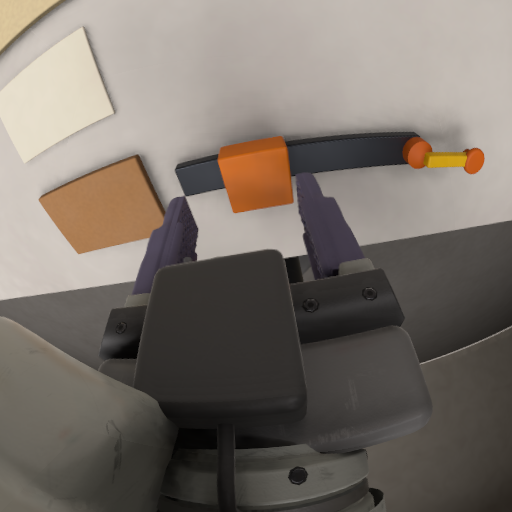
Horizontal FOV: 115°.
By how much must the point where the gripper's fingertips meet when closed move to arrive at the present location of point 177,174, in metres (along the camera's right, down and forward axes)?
(-0.059, -0.036, 0.047)

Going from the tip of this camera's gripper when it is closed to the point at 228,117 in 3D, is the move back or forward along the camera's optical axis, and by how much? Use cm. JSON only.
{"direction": "forward", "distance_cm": 2.6}

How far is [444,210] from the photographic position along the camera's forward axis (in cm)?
25.3

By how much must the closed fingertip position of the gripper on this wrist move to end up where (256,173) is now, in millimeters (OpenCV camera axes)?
(8, -27, 23)

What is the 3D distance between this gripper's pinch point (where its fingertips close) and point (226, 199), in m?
0.09

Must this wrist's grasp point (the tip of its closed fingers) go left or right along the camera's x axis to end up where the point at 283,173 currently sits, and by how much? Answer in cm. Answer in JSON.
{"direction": "right", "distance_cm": 2.8}

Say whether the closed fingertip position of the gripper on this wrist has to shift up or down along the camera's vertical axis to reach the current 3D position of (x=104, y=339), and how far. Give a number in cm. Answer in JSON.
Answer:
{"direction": "down", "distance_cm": 6.1}

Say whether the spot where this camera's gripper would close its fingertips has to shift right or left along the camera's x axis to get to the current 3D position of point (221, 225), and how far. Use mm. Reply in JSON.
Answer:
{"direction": "left", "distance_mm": 28}

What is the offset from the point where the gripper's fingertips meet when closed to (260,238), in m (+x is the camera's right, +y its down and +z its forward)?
(0.013, 0.014, 0.123)

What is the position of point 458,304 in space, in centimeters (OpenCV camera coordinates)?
(220.4, 52.8, 212.8)

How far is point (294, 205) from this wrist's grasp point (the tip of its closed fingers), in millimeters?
105

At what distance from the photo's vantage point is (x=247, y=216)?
0.26m

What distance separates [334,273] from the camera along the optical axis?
0.298ft

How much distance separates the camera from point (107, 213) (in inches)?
8.95

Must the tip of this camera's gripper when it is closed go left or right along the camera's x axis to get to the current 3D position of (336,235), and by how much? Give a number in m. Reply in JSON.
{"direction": "right", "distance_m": 0.040}

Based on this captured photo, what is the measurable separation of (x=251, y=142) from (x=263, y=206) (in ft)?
0.17

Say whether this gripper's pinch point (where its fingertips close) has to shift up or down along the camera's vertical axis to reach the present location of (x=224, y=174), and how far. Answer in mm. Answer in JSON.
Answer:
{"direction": "up", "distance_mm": 26}

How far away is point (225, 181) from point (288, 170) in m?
0.05

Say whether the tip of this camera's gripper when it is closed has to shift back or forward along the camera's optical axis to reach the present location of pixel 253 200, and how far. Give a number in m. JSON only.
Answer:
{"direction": "forward", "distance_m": 0.041}

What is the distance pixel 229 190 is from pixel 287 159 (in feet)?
0.16
